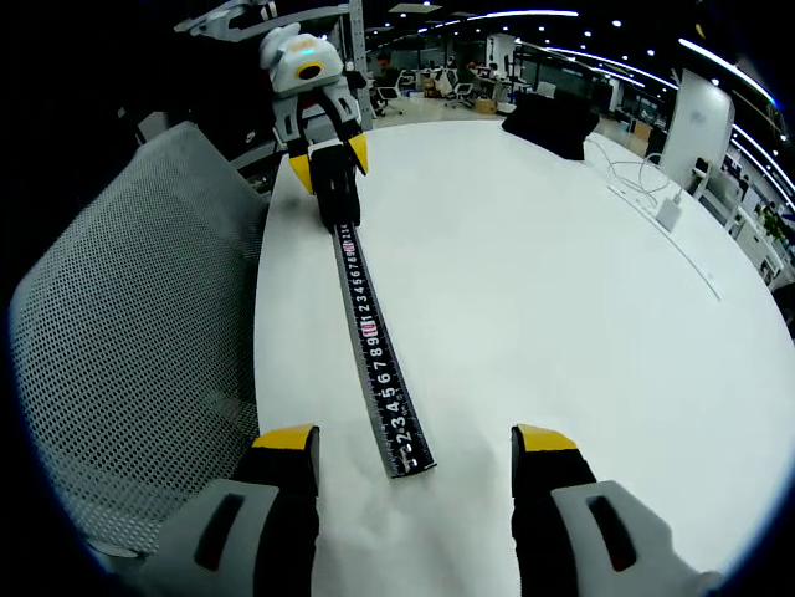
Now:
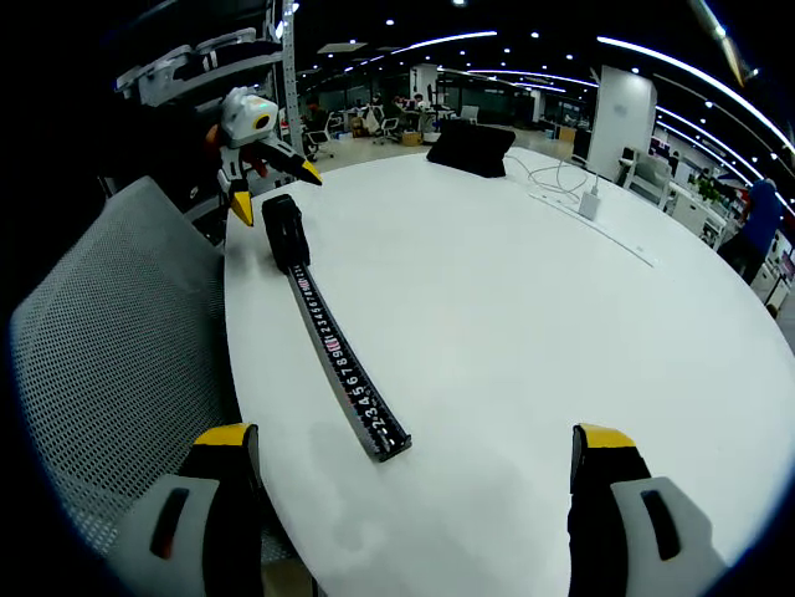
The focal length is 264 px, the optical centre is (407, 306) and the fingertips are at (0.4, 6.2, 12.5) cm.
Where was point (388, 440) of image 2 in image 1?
[411, 460]
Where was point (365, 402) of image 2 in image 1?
[394, 408]
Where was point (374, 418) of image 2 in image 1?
[400, 430]
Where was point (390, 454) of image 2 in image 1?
[408, 474]
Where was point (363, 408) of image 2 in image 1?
[390, 415]
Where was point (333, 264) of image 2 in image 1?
[383, 229]
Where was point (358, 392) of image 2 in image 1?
[388, 394]
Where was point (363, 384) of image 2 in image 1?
[395, 386]
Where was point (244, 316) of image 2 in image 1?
[277, 277]
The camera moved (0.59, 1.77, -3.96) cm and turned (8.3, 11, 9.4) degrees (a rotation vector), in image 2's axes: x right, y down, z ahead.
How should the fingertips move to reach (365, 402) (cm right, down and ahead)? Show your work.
Same point in image 1: (394, 408)
Lens distortion: small
With the camera's turn undone = (394, 408) rotated by (-8.3, -11, -9.4) degrees = (361, 463)
Shift in y = 463 - 402 = 61 px
Pixels from centre = 463 - 306 = 157 px
Depth = (focal length · move down - pixels from centre · move ahead) / shift = (264 · 1.77 - 157 · (-3.96)) / 61 = (467.28 - (-621.72)) / 61 = 1089 / 61 = 17.9 cm
Right of the camera ≈ -3.0 cm
Down from the camera ≈ 6.9 cm
From the fingertips = (right, down, depth) - fingertips = (-3.0, 6.9, 17.9) - (0.4, 6.2, 12.5) = (-3.4, 0.7, 5.4) cm
Between the fingers? no
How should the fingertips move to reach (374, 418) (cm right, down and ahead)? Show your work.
Same point in image 1: (400, 430)
Lens distortion: small
With the camera's turn undone = (400, 430) rotated by (-8.3, -11, -9.4) degrees = (372, 487)
Shift in y = 487 - 418 = 69 px
Pixels from centre = 487 - 306 = 181 px
Depth = (focal length · move down - pixels from centre · move ahead) / shift = (264 · 1.77 - 181 · (-3.96)) / 69 = (467.28 - (-716.76)) / 69 = 1184.04 / 69 = 17.2 cm
Right of the camera ≈ -2.3 cm
Down from the camera ≈ 7.8 cm
From the fingertips = (right, down, depth) - fingertips = (-2.3, 7.8, 17.2) - (0.4, 6.2, 12.5) = (-2.7, 1.6, 4.7) cm
Between the fingers? no
